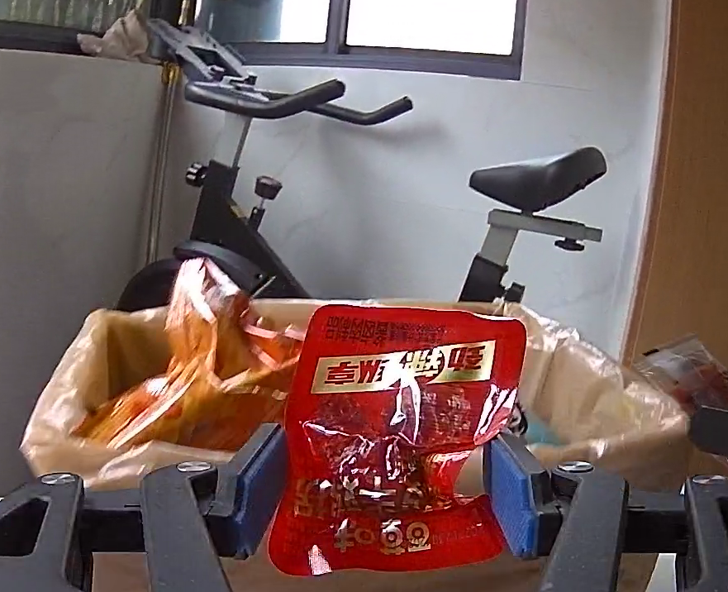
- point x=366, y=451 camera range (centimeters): 15
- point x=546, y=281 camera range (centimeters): 132
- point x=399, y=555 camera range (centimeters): 14
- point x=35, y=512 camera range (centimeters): 8
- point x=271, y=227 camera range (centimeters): 155
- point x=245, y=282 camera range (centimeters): 124
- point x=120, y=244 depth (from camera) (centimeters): 147
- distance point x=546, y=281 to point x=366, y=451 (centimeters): 124
